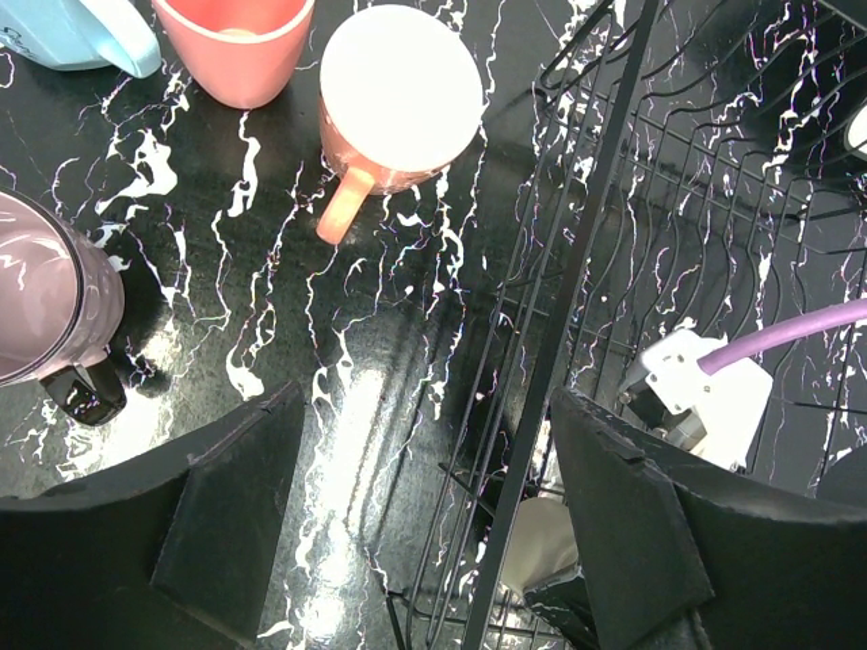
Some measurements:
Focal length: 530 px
Query: Which way, left or right in the image, would the terracotta cup at 401,102 be shoved if the mug at 61,287 were pushed straight into it?
Result: Right
Query: If the aim is to nudge the terracotta cup at 401,102 so it ends up nearer the mug at 61,287, should the gripper contact the terracotta cup at 401,102 on its left or right side from the camera's perspective?
Result: Right
